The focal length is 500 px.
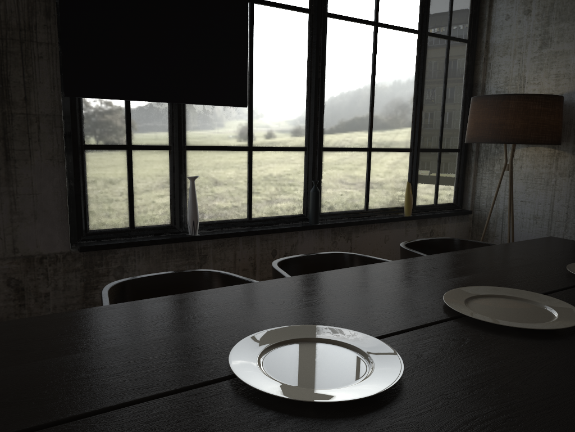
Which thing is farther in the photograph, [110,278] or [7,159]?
[110,278]

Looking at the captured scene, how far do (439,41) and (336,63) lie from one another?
1.23 metres

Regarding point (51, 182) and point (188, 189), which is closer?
point (51, 182)

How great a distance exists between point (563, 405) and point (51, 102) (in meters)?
2.86

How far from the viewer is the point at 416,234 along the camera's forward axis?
472cm

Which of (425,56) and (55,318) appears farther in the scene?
(425,56)

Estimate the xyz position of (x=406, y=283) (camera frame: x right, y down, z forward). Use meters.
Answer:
(0.58, 0.25, 2.42)

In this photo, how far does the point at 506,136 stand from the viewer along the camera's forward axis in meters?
3.93

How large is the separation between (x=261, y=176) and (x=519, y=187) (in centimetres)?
252

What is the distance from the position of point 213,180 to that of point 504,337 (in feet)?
7.78

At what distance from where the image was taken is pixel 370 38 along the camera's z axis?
164 inches

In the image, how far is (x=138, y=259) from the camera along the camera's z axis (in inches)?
130

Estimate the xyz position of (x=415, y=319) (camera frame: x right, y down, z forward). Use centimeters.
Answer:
(50, 34, 192)

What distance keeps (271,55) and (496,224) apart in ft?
9.10

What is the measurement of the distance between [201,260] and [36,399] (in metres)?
2.27

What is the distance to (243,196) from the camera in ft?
12.3

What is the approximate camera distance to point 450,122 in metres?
4.86

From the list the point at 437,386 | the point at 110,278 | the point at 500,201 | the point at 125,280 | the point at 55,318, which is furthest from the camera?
the point at 500,201

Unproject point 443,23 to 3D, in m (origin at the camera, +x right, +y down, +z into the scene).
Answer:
(1.44, -1.92, 4.59)

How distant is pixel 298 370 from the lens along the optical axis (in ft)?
4.84

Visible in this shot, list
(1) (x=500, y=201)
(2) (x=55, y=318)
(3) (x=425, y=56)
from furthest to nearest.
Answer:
(1) (x=500, y=201) → (3) (x=425, y=56) → (2) (x=55, y=318)

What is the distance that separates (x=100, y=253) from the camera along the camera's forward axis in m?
3.15

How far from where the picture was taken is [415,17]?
439 centimetres
